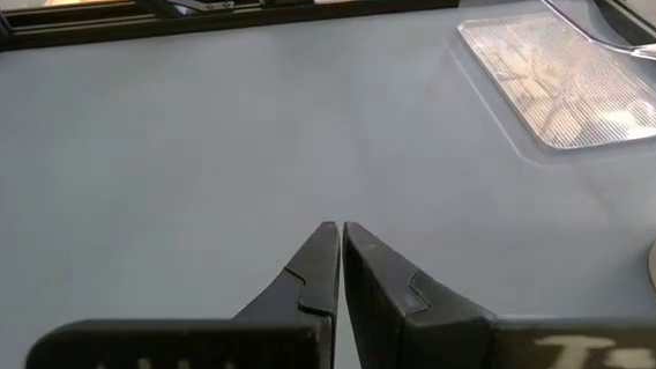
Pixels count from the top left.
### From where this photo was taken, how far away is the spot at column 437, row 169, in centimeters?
30.9 cm.

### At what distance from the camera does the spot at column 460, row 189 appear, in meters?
0.296 m.

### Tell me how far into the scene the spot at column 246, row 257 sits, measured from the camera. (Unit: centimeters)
26.2 cm.

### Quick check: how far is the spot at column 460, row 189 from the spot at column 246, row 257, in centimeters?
17.0 cm.

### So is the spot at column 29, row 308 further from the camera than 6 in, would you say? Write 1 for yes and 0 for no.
1

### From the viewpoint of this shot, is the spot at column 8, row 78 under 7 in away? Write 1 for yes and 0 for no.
0

